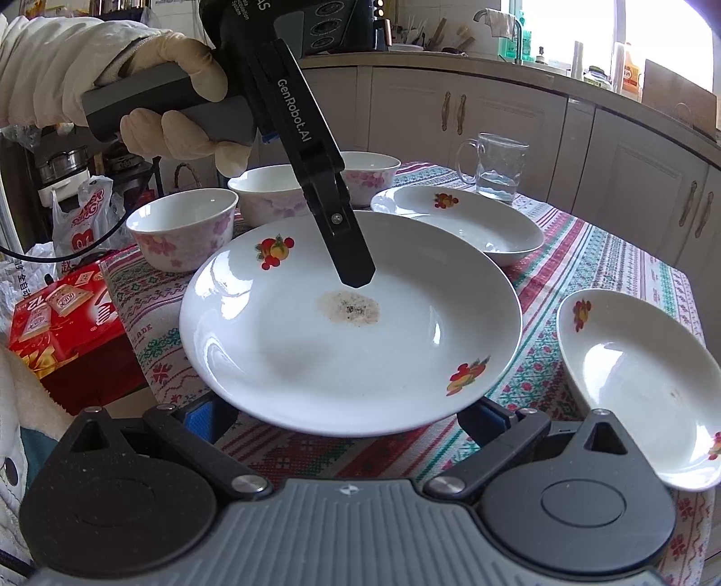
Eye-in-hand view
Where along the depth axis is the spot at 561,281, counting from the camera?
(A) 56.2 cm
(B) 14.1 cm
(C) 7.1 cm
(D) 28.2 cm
D

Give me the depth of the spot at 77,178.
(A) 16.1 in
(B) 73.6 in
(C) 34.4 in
C

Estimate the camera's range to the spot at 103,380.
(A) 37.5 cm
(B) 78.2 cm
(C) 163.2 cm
A

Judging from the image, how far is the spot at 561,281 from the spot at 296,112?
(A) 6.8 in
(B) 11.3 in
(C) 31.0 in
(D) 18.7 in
B

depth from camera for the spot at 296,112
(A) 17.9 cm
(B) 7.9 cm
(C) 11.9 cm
C

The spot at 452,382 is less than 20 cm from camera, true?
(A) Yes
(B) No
A

